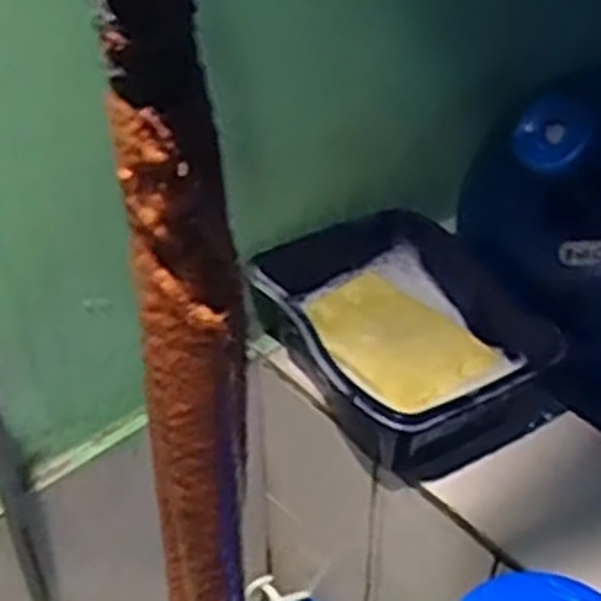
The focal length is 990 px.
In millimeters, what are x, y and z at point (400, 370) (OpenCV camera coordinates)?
(73, 51, 709)

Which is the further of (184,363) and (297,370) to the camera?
(297,370)

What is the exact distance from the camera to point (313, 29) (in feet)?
2.382

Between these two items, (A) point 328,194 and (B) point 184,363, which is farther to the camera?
(A) point 328,194

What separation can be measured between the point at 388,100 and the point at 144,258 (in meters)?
0.466

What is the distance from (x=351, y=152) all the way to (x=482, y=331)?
0.176 metres

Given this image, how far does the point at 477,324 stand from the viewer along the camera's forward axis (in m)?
0.751

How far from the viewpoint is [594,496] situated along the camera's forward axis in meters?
0.682

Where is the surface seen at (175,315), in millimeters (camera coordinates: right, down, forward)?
(-40, 5, 329)

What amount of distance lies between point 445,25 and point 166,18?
1.792 ft

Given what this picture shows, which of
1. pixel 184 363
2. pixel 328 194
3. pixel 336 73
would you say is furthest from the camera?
pixel 328 194

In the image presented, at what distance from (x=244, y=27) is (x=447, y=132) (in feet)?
0.559

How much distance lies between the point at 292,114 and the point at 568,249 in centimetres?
23.9

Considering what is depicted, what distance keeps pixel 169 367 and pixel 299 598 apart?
664 millimetres

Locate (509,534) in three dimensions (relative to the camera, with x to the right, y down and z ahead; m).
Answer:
(0.144, 0.162, 0.668)

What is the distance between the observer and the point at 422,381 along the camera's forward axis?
0.703 meters

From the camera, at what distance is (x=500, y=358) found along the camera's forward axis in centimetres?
72.6

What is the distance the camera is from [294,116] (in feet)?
2.575

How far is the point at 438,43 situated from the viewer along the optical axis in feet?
2.509

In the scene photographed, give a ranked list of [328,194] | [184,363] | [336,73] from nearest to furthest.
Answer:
[184,363]
[336,73]
[328,194]

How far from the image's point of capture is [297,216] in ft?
2.770

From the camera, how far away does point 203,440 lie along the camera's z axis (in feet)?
1.215
